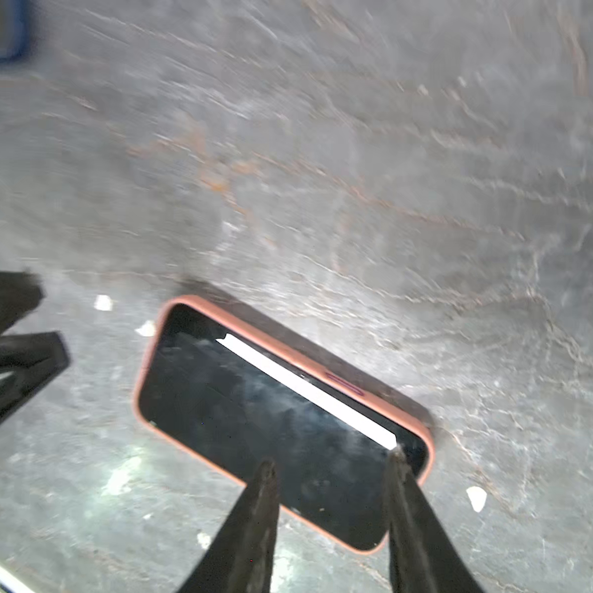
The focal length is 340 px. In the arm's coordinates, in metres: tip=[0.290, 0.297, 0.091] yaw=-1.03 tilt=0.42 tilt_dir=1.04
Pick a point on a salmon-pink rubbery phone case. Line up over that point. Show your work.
Salmon-pink rubbery phone case: pixel (307, 367)
Spot straight below the gripper: (357, 376)
Error right in the picture ≈ -0.024 m
Error up in the picture ≈ 0.006 m
Picture right, in the arm's axes = (cos(yaw), sin(yaw)) = (cos(-1.03), sin(-1.03)) = (0.515, -0.857)
Picture up, in the arm's axes = (-sin(yaw), cos(yaw)) = (0.857, 0.515)
Move = error right × picture right + error up × picture up = -0.024 × (0.515, -0.857) + 0.006 × (0.857, 0.515) = (-0.007, 0.024) m
Target = tip + move = (0.290, 0.297) + (-0.007, 0.024) = (0.283, 0.321) m
Length of the move = √((-0.007)² + 0.024²) = 0.025 m
Lined up to begin with (within 0.02 m)? 0.025 ≥ 0.02, so no
